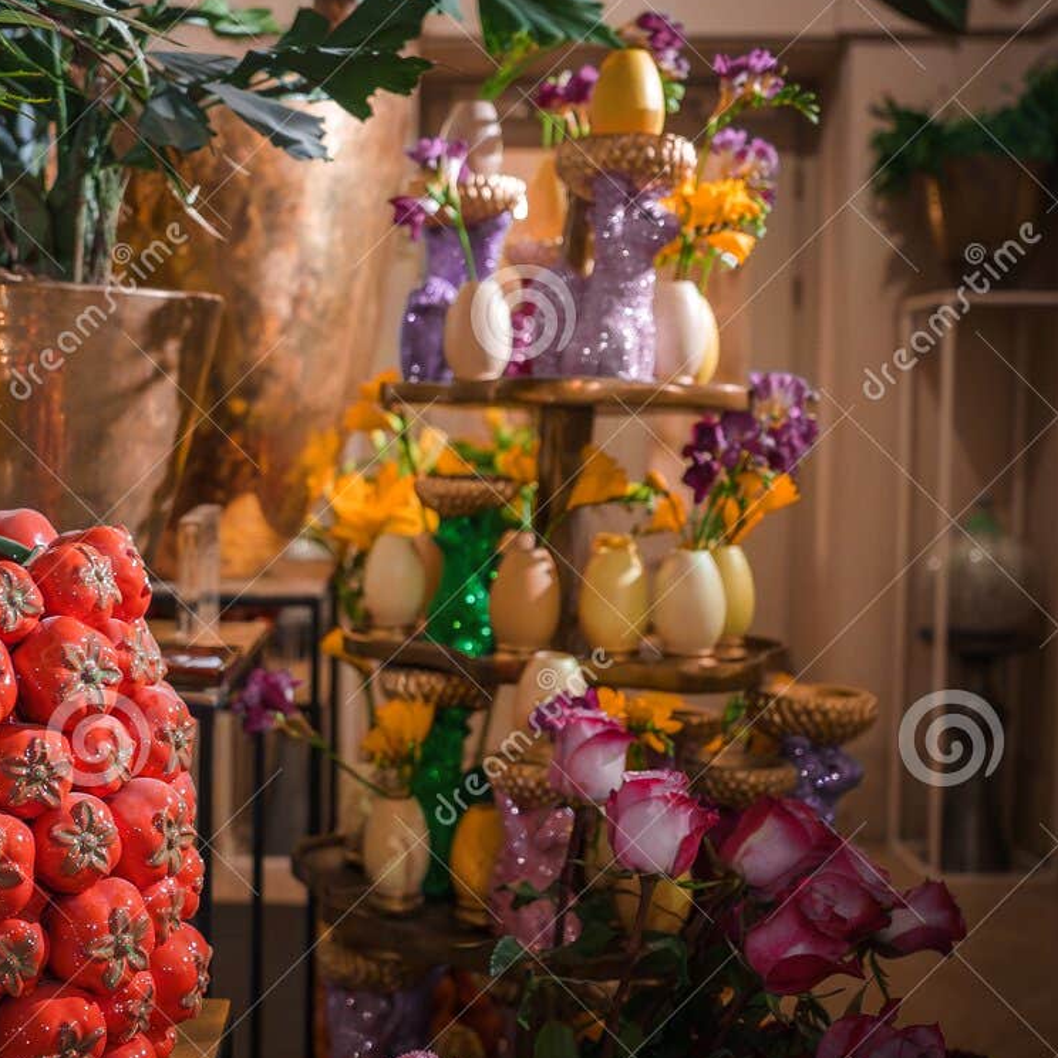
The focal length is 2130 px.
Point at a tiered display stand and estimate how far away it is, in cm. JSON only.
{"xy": [420, 664], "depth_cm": 236.5}
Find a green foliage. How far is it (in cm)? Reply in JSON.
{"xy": [1031, 137], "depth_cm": 404.2}
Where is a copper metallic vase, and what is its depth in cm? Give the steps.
Pixel: (278, 287)
Opposite edges: (273, 528), (306, 105)
Size in the image = sqrt((306 - 273)**2 + (528 - 105)**2) = 424 px
True size ~ 50.8 cm
Distance = focal length * true size / size in the image = 2130 * 50.8 / 424 = 255.2 cm
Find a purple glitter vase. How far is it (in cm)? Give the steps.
Pixel: (615, 287)
Opposite edges: (592, 376), (640, 182)
Size in the image = sqrt((640 - 592)**2 + (376 - 182)**2) = 200 px
True size ~ 21.3 cm
Distance = focal length * true size / size in the image = 2130 * 21.3 / 200 = 226.8 cm
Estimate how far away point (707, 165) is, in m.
2.336
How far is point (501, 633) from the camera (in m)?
2.348
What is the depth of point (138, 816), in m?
1.455
